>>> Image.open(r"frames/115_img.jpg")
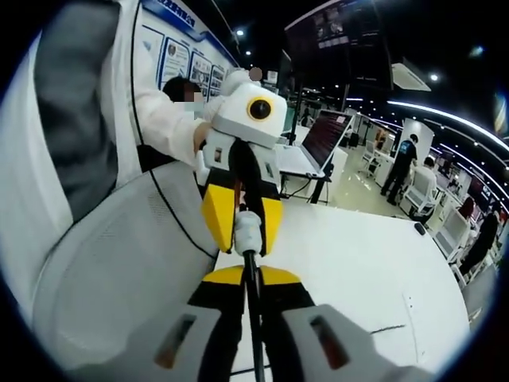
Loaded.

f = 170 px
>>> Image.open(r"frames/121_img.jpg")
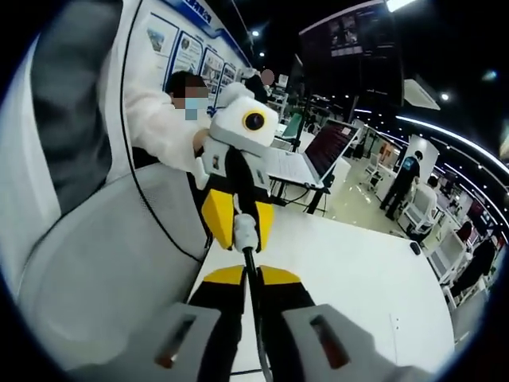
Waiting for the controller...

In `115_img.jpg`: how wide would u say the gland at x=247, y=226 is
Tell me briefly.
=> Width-wise, the gland at x=247, y=226 comes in at 1.8 centimeters.
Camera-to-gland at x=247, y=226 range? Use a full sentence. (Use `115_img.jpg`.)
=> The image puts the gland at x=247, y=226 at a depth of 11.2 centimeters.
